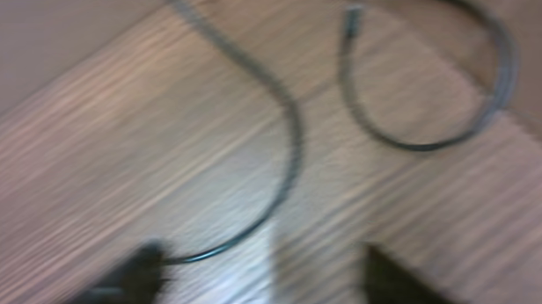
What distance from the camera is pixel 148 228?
0.728 feet

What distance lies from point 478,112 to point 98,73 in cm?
32.9

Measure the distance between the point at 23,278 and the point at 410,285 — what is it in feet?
0.95

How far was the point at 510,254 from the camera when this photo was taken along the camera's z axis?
183 mm

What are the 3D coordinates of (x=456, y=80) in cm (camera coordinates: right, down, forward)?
(14.2, -5.5, 21.9)

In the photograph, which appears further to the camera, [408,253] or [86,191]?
[86,191]

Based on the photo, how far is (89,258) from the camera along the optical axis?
0.22 m

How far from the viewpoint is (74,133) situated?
0.26 meters

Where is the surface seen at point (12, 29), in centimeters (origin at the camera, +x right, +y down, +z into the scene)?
(-21.0, -10.0, 22.6)

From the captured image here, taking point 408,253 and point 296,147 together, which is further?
point 296,147

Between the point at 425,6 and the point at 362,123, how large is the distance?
0.10 metres

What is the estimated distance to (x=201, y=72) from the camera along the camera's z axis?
255mm

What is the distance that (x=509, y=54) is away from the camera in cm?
19.9

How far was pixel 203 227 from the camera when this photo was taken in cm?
21.6

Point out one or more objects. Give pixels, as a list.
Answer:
- cable [295, 144]

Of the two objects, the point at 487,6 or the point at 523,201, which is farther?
the point at 487,6

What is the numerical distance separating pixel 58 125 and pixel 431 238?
0.33 metres

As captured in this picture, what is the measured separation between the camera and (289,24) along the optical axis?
256 mm
